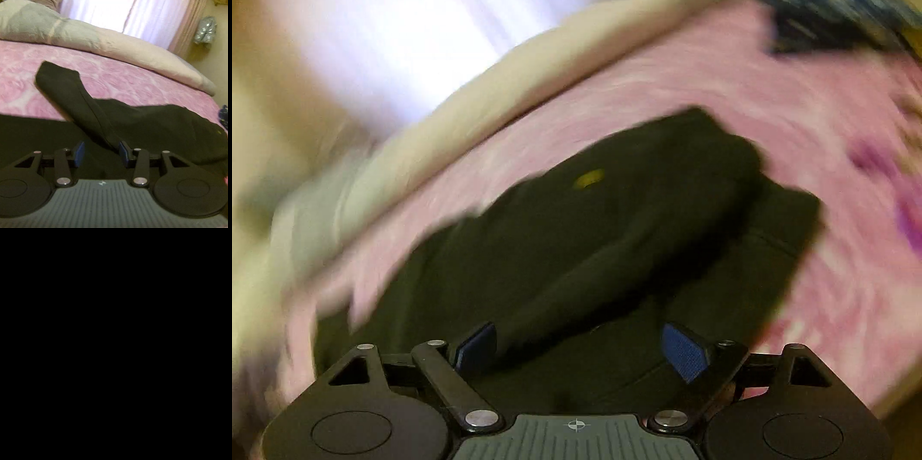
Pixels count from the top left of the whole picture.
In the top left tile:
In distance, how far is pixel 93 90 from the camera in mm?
382

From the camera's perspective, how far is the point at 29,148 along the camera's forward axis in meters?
0.167

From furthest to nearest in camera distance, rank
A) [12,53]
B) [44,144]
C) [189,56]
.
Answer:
[189,56] > [12,53] > [44,144]

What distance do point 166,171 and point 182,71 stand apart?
0.950 metres

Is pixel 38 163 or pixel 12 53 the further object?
pixel 12 53

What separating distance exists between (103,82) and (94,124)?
0.251 meters

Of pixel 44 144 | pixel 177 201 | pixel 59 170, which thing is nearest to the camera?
pixel 177 201

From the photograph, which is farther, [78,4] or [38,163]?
[78,4]

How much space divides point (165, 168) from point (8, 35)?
86.8cm

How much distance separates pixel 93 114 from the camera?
0.778ft

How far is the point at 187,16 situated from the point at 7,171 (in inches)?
94.05

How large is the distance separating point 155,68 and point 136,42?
0.750ft

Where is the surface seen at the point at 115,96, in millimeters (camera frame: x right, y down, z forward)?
(5, -55, 404)

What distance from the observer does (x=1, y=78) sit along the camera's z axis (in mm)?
267

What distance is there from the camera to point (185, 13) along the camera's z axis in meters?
1.364

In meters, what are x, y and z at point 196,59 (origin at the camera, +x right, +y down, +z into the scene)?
(1.505, -0.953, 1.869)

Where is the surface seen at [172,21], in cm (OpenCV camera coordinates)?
(94.5, -140.2, 147.6)

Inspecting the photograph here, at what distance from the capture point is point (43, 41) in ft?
1.761

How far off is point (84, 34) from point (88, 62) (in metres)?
0.213

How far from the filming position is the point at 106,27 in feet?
5.094

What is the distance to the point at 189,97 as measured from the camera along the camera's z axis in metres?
0.701

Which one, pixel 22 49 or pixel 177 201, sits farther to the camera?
pixel 22 49

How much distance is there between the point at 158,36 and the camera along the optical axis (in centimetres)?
169.0
